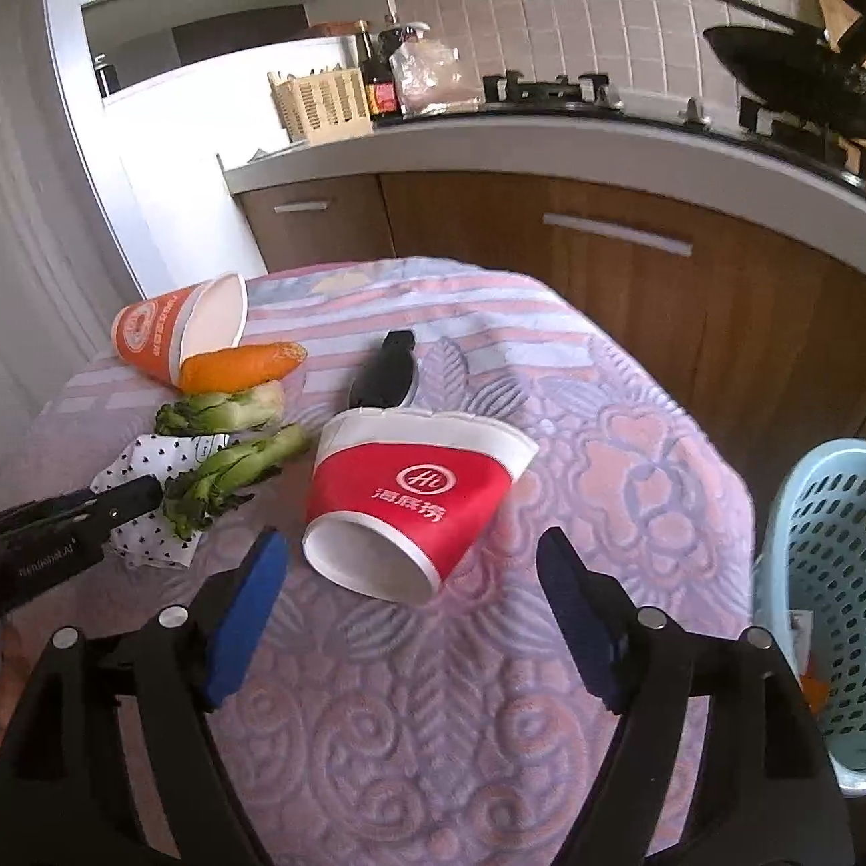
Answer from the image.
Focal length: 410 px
Question: If a depth map placed the red cup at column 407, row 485 at the distance where the carrot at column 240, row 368 really is, would the mapped distance for the red cup be too low or too high?
Answer: Too high

Question: Would a robot be mistaken if it reported that the red cup appears left of the carrot in the camera image?
Answer: Yes

Question: If the two objects were actually the same size, which would look bigger in the image, the red cup or the carrot?
Answer: The red cup

Question: A gripper sweeps horizontally across the image from the right edge to the left edge. Which does it pass first, the red cup or the carrot?
Answer: The red cup

